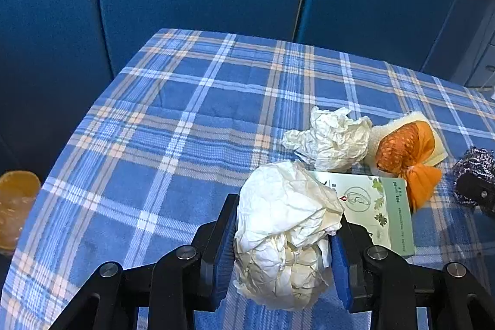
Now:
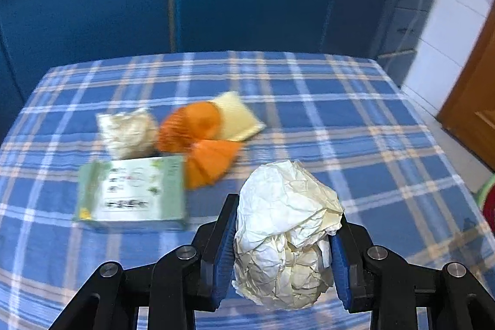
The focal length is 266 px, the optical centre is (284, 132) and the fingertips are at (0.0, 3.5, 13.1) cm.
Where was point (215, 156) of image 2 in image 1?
[426, 182]
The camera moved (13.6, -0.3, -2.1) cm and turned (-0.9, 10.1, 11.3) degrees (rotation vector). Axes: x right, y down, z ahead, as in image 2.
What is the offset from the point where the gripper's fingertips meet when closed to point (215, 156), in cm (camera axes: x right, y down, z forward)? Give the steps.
In image 1: (426, 182)
Lens distortion: too large to triangulate
Depth by eye ~ 21.6 cm
Right of the camera ~ -5.8 cm
Down from the camera ~ 1.9 cm
From the fingertips = (right, down, depth) - fingertips = (-5.8, 1.9, 21.6) - (0.0, 3.5, 13.1) = (-5.8, -1.6, 8.5) cm
If I closed now, would that point be between the fingertips? no
